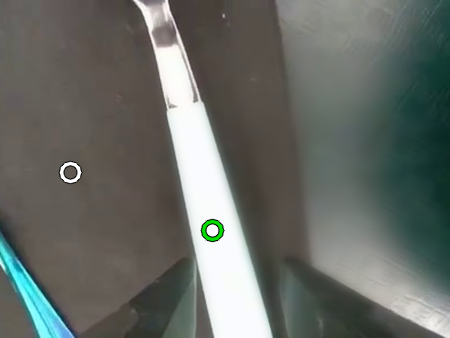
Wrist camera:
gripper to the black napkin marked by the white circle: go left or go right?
Left

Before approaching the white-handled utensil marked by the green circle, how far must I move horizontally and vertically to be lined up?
Left by 0.4 inches and up by 0.3 inches

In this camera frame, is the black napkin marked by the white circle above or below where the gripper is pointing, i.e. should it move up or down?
Up

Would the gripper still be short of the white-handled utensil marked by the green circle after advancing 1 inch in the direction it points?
No

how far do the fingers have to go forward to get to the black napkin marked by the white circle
Roughly 0.7 inches

